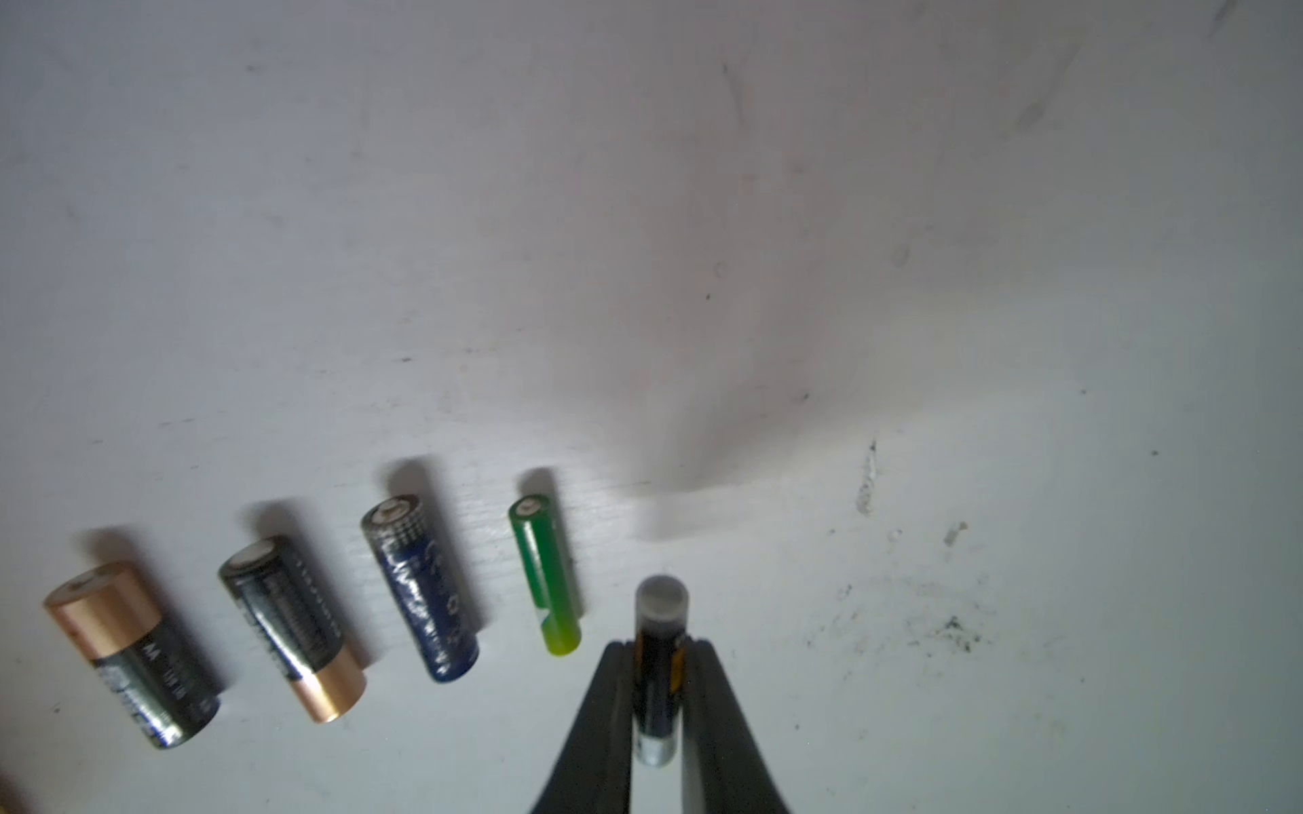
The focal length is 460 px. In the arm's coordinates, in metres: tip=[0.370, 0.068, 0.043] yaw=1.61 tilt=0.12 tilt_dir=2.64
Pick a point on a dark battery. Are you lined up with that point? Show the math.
Dark battery: pixel (659, 662)
Spot straight below the gripper: (652, 664)
Gap right in the picture ≈ 0.000 m
Gap up in the picture ≈ 0.009 m
Picture right, in the arm's axes = (cos(yaw), sin(yaw)) = (cos(1.61), sin(1.61)) = (-0.039, 0.999)
Picture up, in the arm's axes = (-sin(yaw), cos(yaw)) = (-0.999, -0.039)
Move = gap right × picture right + gap up × picture up = 0.000 × (-0.039, 0.999) + 0.009 × (-0.999, -0.039) = (-0.009, 0.000) m
Target = tip + move = (0.370, 0.068) + (-0.009, 0.000) = (0.361, 0.068) m
Length of the move = √((-0.009)² + 0.000²) = 0.009 m
Lined up (within 0.02 m)? 0.009 < 0.02, so yes
